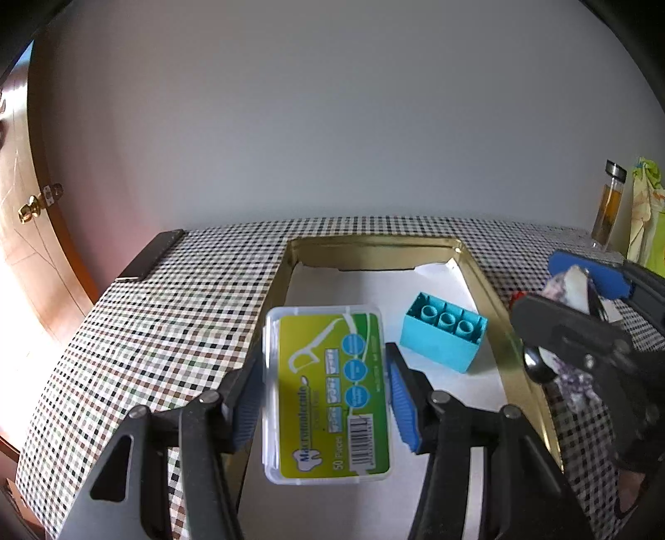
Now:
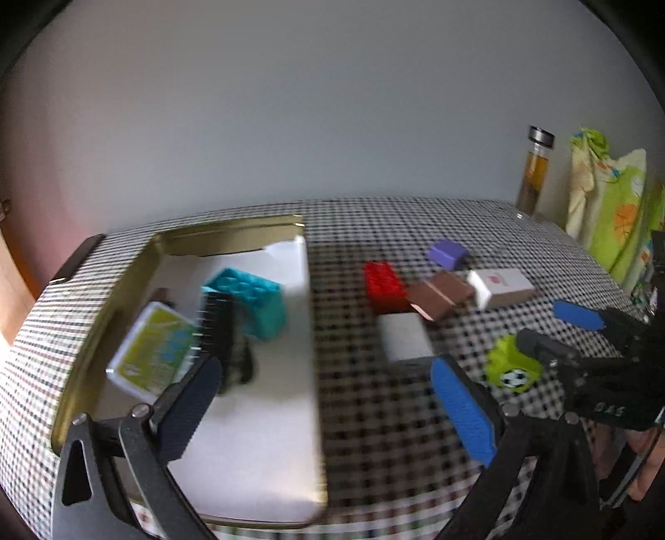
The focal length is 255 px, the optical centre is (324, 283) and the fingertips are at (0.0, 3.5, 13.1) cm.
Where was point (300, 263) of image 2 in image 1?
[465, 289]
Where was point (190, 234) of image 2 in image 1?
[331, 245]
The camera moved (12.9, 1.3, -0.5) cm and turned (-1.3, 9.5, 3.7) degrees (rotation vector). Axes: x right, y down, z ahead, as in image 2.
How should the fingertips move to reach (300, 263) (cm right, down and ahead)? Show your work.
Same point in image 1: (465, 289)
Lens distortion: too large to triangulate
Estimated depth ≈ 27.7 cm
Right of the camera = (x - centre x) · depth / focal length = (300 - 324) · 27.7 / 255 = -2.6 cm
Down from the camera = (y - centre y) · depth / focal length = (263 - 283) · 27.7 / 255 = -2.2 cm
From the fingertips = (right, down, depth) - fingertips = (-2.6, -2.2, 27.7) - (0.0, 3.5, 13.1) = (-2.6, -5.7, 14.6) cm
Between the fingers? no
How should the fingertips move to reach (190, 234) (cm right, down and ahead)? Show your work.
Same point in image 1: (331, 245)
Lens distortion: too large to triangulate
Estimated depth ≈ 28.4 cm
Right of the camera ≈ -16.9 cm
Down from the camera ≈ -6.1 cm
From the fingertips = (right, down, depth) - fingertips = (-16.9, -6.1, 28.4) - (0.0, 3.5, 13.1) = (-16.9, -9.6, 15.3) cm
Between the fingers? no
